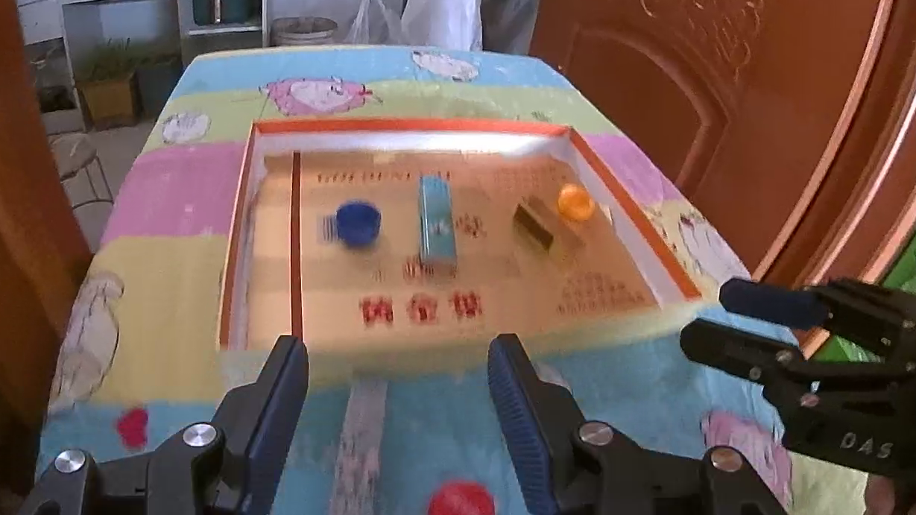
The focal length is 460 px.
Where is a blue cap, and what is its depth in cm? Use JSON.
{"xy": [358, 221], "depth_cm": 30.3}
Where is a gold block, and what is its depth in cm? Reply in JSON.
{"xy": [544, 229], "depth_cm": 31.7}
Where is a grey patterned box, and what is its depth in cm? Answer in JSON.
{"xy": [358, 452], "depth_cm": 18.7}
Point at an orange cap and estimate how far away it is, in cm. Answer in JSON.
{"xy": [575, 200], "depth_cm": 35.3}
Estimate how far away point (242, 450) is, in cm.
7.3
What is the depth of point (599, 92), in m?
0.899
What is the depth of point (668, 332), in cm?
27.2
